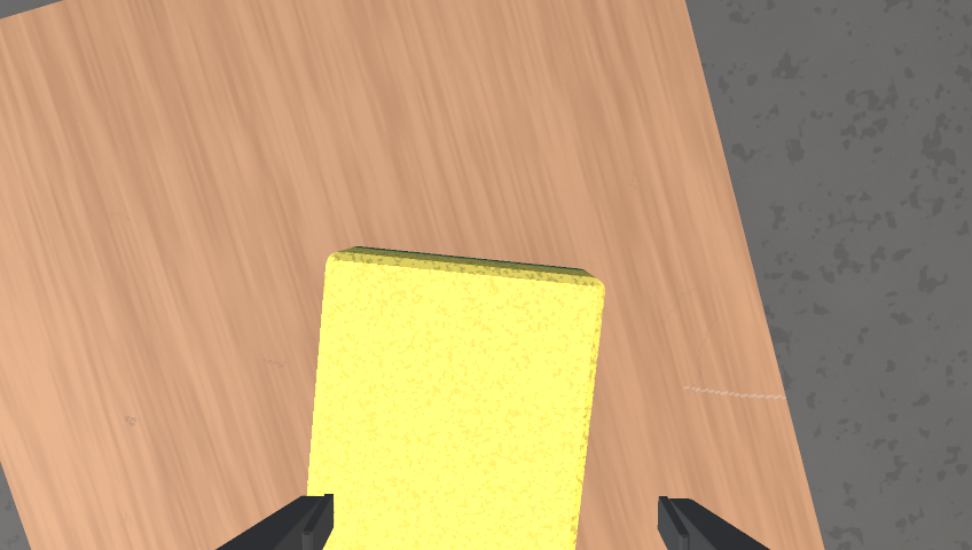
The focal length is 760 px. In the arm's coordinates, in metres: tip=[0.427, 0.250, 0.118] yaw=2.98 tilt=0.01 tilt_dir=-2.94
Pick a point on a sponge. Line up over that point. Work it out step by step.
Sponge: at (453, 401)
Going straight down, the gripper lands at: (494, 447)
Offset right in the image ≈ -0.010 m
Offset up in the image ≈ 0.012 m
Image right, in the arm's axes = (cos(yaw), sin(yaw)) = (cos(2.98), sin(2.98)) = (-0.987, 0.161)
Image up, in the arm's axes = (-sin(yaw), cos(yaw)) = (-0.161, -0.987)
Move = offset right · image right + offset up · image up = -0.010 · (-0.987, 0.161) + 0.012 · (-0.161, -0.987) = (0.008, -0.013) m
Target = tip + move = (0.427, 0.250) + (0.008, -0.013) = (0.435, 0.237) m
Length of the move = √(0.008² + (-0.013)²) = 0.015 m
Lined up already (within 0.02 m)? 0.015 < 0.02, so yes
